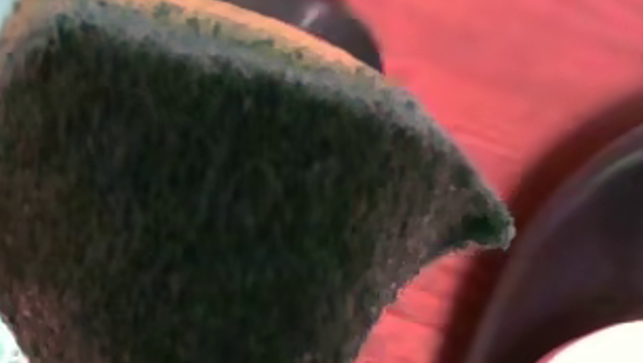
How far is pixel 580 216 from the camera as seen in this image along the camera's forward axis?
35.2 centimetres

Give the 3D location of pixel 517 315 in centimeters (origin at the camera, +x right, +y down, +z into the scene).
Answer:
(8.7, 6.1, 33.6)

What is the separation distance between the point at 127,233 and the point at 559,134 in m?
0.32

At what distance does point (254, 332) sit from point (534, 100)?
312 mm

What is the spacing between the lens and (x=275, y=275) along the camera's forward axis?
6.7cm

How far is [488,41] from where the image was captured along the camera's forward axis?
1.134 ft

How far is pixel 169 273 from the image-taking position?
2.53 inches

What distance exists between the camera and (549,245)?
0.34 m

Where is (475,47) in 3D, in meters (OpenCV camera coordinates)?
(0.071, -0.064, 0.343)

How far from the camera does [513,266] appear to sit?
334 millimetres

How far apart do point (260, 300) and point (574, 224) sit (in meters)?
0.31

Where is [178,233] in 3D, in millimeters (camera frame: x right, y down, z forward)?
(-14, 5, 64)

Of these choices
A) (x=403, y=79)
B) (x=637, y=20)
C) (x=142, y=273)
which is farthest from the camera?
(x=637, y=20)

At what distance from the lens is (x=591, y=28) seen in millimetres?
369

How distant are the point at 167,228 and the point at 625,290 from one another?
33.8 centimetres

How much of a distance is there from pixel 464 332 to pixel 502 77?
12.2cm

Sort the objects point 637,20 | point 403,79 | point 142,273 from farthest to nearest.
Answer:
1. point 637,20
2. point 403,79
3. point 142,273

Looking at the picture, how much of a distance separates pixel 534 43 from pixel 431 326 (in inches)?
5.75

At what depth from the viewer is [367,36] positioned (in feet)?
1.04

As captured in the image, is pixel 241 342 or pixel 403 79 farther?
pixel 403 79

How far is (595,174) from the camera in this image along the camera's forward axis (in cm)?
35.5

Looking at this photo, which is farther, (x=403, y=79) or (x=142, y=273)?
(x=403, y=79)
